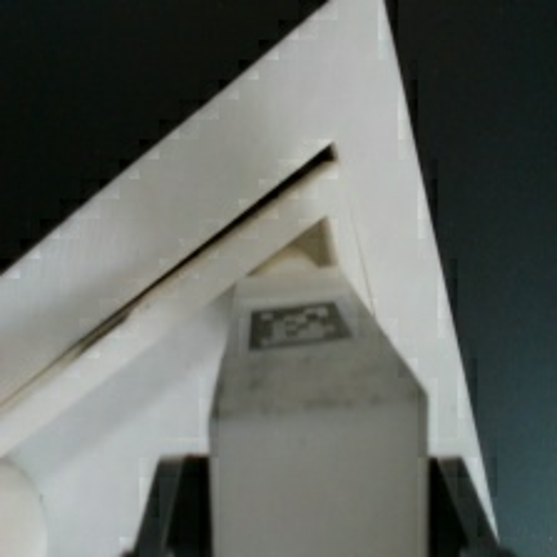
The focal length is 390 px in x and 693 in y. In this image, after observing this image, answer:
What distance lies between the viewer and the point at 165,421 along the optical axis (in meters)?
0.140

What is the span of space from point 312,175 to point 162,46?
0.061m

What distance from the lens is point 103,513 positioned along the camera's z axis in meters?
0.143

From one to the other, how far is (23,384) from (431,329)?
123 mm

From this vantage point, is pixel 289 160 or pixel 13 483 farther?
pixel 13 483

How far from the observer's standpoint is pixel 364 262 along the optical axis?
112mm

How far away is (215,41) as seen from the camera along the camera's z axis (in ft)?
0.435

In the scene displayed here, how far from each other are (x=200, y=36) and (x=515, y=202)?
112mm

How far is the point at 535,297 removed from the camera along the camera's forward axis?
5.49 inches

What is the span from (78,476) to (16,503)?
0.81 inches

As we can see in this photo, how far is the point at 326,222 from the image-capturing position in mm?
112

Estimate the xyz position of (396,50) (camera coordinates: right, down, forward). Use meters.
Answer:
(0.038, -0.042, 0.131)

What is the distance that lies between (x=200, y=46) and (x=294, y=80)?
4.3cm

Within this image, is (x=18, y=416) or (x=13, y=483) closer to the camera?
(x=18, y=416)

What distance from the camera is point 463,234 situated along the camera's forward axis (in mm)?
138

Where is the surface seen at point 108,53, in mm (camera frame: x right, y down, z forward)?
(-59, -42, 134)

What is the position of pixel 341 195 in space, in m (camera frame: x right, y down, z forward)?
(0.017, -0.012, 0.110)

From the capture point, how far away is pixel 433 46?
0.427 ft

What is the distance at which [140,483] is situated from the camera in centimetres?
13.6

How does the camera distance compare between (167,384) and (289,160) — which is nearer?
(289,160)
